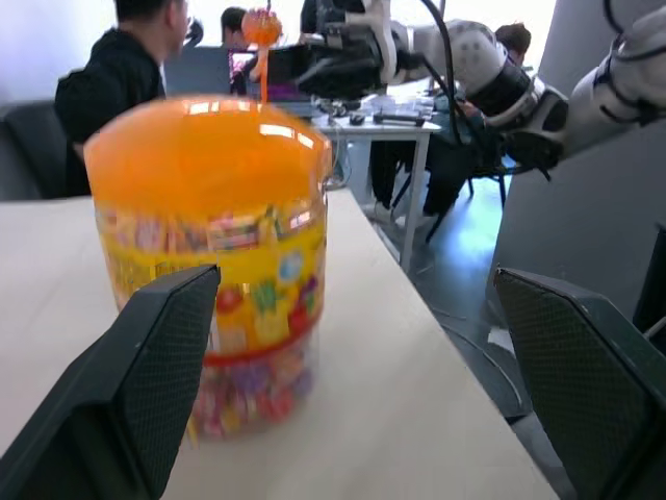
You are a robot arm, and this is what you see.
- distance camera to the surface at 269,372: 25.3 cm
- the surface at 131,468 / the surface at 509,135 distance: 45.6 cm
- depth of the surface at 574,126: 40.6 cm
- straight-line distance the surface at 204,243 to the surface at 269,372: 9.6 cm
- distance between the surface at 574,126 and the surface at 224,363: 39.8 cm
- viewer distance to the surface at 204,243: 20.3 cm
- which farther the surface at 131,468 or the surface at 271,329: The surface at 271,329
